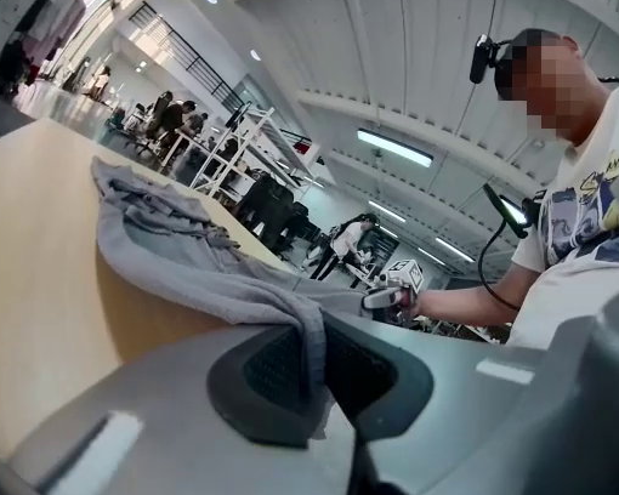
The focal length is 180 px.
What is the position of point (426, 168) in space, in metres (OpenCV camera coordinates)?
(2.051, -1.331, 2.670)

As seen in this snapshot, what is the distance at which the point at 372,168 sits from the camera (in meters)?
3.927

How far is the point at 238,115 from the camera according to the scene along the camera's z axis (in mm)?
2246

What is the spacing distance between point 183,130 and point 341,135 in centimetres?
320.7

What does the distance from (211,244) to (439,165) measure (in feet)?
10.730

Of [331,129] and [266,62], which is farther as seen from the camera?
[331,129]

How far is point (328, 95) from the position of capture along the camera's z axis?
93.19 inches

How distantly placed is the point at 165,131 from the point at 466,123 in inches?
175.58

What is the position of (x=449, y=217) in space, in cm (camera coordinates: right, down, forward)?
(298.7, -55.5, 331.1)

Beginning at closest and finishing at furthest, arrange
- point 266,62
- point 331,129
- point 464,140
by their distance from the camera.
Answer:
point 464,140
point 266,62
point 331,129

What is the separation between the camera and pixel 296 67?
2.073 metres

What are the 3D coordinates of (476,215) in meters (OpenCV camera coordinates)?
(3.281, -0.529, 2.830)

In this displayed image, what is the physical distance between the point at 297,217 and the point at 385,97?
7.694 feet

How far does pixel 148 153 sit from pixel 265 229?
3002mm

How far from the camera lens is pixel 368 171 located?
13.033ft

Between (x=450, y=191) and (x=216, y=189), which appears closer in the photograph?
(x=216, y=189)

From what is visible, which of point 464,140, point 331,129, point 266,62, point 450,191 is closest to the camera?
point 464,140

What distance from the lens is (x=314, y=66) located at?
187.9 centimetres

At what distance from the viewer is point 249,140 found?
6.953 feet

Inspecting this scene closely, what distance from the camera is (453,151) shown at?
5.617 feet

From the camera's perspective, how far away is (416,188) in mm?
3527

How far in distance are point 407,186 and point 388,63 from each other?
2.751m
